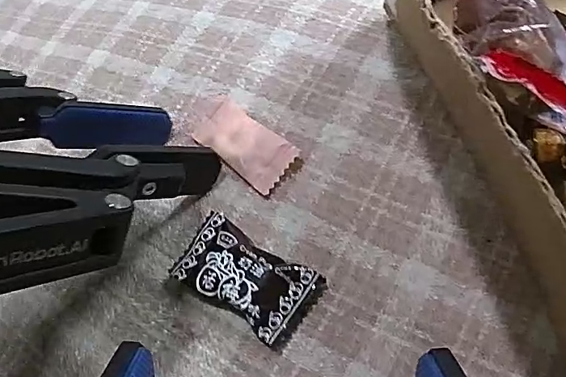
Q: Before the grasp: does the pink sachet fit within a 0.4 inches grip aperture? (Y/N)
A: N
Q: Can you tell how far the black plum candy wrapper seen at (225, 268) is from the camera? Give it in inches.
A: approx. 6.6 inches
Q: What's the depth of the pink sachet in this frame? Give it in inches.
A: approx. 7.6 inches
